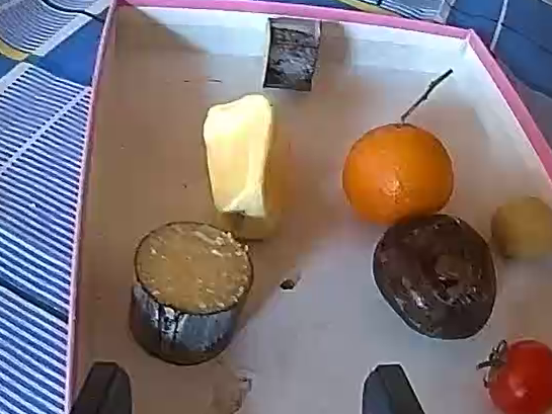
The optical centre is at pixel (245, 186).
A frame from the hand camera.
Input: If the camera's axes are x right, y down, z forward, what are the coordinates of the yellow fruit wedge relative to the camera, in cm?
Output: (-0.1, -2.9, 21.4)
